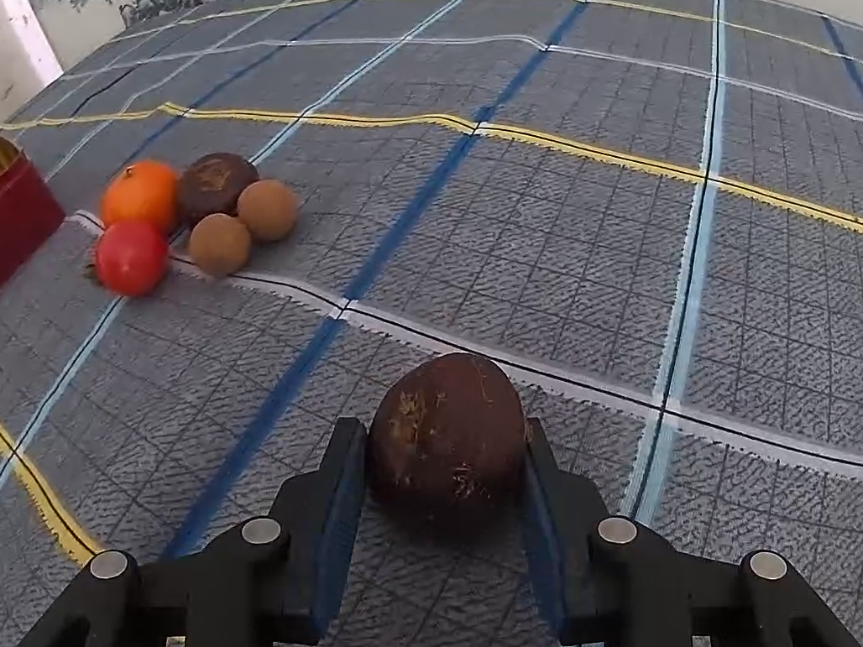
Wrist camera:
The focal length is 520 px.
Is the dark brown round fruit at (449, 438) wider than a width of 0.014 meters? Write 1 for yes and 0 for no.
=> 1
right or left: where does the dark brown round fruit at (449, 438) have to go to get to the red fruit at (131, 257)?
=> left
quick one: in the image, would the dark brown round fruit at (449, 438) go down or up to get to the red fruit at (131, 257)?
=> up
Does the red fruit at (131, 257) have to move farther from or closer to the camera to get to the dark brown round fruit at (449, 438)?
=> closer
